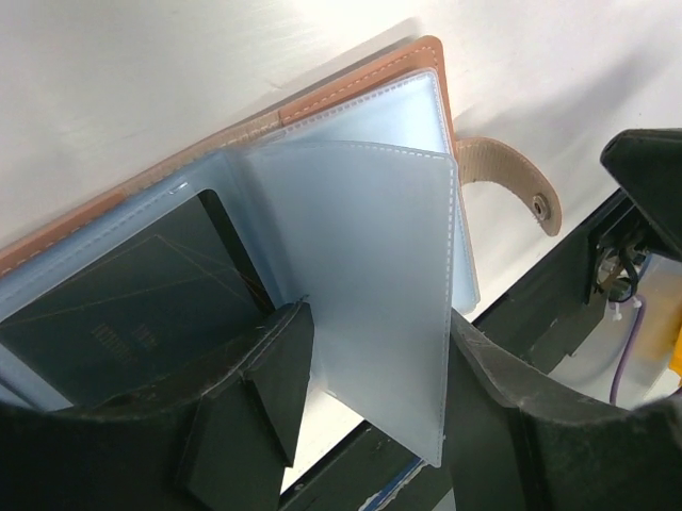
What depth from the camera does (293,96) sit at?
132 mm

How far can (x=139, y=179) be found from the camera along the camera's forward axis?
115mm

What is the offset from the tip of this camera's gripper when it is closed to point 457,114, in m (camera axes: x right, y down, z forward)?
(0.036, -0.073, 0.028)

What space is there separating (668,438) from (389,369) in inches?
4.32

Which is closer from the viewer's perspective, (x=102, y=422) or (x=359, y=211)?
(x=102, y=422)

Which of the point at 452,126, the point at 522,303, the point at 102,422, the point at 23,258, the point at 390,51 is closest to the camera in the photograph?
the point at 102,422

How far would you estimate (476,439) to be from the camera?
78mm

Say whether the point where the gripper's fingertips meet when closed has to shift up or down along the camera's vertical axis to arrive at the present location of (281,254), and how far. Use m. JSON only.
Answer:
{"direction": "up", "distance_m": 0.018}

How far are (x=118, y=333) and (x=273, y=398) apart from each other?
0.155 feet

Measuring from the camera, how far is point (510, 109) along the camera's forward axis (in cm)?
19.7

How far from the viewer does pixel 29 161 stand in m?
0.102

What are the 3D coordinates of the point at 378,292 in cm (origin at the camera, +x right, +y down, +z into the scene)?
(1.0, 1.0, 12.4)

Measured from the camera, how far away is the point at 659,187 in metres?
0.148

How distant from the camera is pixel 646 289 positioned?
0.466 meters

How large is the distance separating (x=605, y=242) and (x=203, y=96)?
300 millimetres

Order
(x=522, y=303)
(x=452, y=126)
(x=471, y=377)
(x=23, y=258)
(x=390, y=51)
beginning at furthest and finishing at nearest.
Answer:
(x=522, y=303), (x=452, y=126), (x=390, y=51), (x=23, y=258), (x=471, y=377)

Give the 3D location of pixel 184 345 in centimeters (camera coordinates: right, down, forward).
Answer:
(-4.4, 2.6, 13.5)

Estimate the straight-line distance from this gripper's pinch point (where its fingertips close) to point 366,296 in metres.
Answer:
0.022

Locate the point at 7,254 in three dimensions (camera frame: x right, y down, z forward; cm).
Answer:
(-7.0, 0.0, 10.4)

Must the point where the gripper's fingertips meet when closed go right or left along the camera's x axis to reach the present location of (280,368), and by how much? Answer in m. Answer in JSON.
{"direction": "left", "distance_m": 0.024}

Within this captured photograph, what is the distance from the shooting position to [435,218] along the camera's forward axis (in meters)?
0.102

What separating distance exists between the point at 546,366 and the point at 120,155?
0.339 meters

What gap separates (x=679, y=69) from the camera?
29.8 centimetres

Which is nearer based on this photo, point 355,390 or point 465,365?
point 465,365

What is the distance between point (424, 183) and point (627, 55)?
226mm

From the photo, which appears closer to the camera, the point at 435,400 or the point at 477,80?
the point at 435,400

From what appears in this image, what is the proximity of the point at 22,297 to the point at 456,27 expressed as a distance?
0.496ft
